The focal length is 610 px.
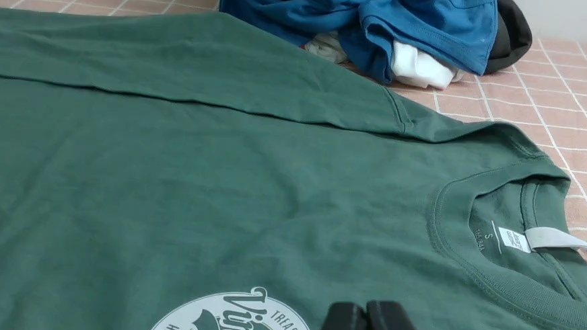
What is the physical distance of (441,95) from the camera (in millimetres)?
570

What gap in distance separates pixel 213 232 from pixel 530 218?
21.3cm

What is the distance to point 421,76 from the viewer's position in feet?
1.851

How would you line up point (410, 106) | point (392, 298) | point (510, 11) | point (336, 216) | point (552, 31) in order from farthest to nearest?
1. point (552, 31)
2. point (510, 11)
3. point (410, 106)
4. point (336, 216)
5. point (392, 298)

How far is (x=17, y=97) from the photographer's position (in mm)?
497

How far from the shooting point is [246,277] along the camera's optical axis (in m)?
0.348

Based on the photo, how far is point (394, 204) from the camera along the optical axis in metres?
0.410

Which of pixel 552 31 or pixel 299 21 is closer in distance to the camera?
pixel 299 21

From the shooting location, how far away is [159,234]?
37.5 centimetres

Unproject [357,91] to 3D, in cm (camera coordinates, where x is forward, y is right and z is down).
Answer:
(53.0, 5.5, -6.4)

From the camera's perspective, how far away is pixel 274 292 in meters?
0.340

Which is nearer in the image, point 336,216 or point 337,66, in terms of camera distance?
point 336,216

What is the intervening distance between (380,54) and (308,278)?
0.282 m

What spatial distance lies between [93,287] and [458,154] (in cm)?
28.2

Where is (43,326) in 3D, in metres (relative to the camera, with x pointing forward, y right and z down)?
(0.310, -0.122, 0.080)

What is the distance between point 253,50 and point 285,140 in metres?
0.122

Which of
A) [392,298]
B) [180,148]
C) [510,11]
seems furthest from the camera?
[510,11]

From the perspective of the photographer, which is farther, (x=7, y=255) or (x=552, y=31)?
(x=552, y=31)

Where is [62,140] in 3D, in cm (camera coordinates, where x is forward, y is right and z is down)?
(45.2, -16.3, -1.7)

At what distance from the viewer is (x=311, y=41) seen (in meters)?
0.596

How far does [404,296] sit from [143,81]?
298mm

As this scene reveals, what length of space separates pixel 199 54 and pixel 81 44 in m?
0.109

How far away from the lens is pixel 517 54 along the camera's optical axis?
621 millimetres
